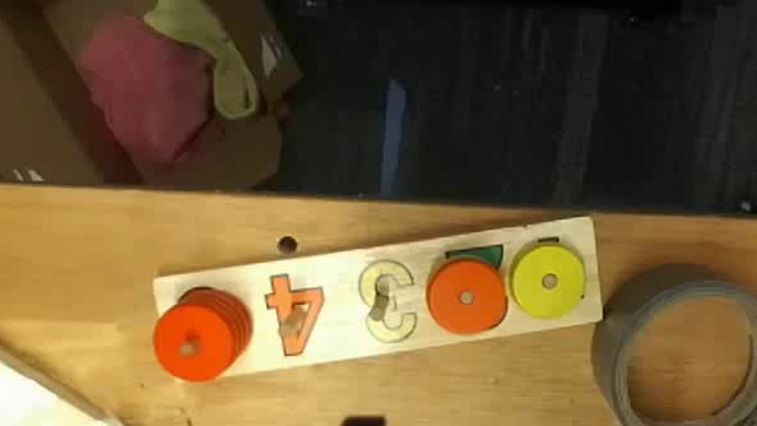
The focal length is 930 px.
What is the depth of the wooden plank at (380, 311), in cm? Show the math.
Actual size ~ 5.5 cm
Edge pixels: (371, 247), (387, 353)
Size in the image = sqrt((387 - 371)**2 + (353 - 247)**2) = 107 px
Depth = focal length * actual size / size in the image = 930 * 5.5 / 107 = 47.8 cm
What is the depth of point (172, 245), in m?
0.459
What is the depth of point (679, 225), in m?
0.469
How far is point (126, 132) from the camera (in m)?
1.239
